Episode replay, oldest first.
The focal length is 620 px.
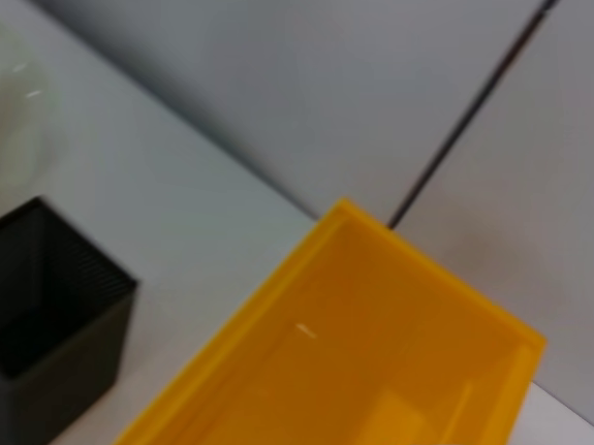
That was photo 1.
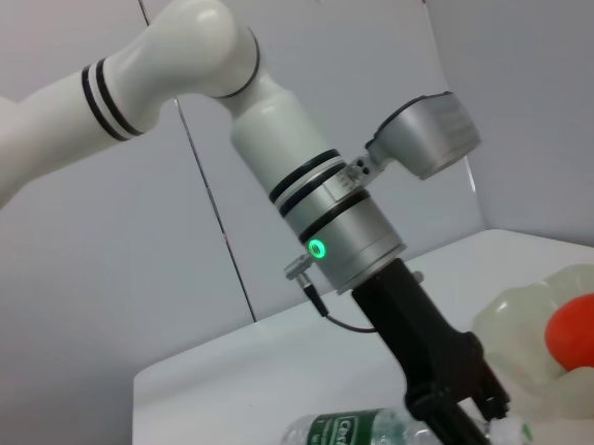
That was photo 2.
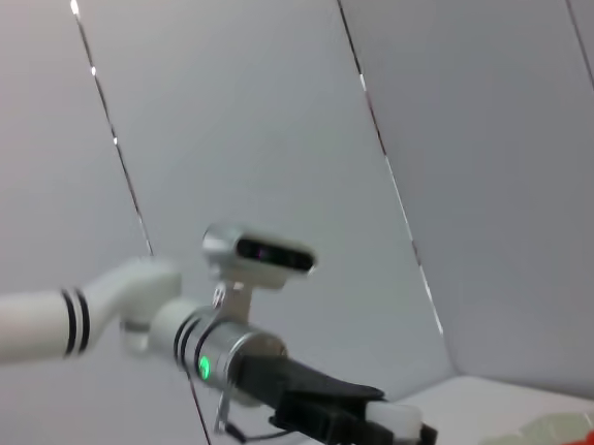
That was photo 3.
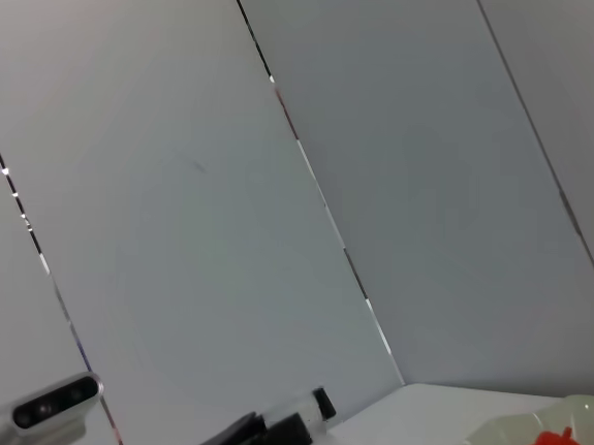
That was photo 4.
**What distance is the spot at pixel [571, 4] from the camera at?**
About 53.9 cm

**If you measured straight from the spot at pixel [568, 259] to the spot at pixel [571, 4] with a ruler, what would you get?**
About 24.4 cm

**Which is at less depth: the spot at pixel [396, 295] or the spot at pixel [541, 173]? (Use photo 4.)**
The spot at pixel [541, 173]

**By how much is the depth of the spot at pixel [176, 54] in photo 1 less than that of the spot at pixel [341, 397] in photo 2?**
9.8 cm

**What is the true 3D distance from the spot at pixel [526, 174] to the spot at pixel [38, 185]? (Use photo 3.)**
About 63.0 cm

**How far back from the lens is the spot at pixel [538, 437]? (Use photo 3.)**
About 60.4 cm

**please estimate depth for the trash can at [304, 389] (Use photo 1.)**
About 41.7 cm

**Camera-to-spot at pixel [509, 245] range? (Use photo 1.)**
About 45.2 cm

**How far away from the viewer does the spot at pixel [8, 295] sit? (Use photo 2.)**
About 85.8 cm

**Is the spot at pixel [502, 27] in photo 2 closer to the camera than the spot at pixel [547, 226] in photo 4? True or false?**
False

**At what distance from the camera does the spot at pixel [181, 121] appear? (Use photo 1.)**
About 54.4 cm

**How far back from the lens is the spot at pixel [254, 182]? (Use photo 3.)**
About 94.1 cm

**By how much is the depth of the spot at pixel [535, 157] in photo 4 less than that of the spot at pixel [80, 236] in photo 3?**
23.8 cm

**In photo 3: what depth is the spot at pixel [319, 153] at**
About 97.8 cm

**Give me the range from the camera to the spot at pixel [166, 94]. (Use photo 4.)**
About 89.5 cm

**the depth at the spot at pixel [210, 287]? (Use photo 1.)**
About 44.3 cm

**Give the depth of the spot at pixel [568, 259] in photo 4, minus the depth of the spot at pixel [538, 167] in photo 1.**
21.9 cm

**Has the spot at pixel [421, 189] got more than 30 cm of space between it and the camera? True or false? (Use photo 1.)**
True

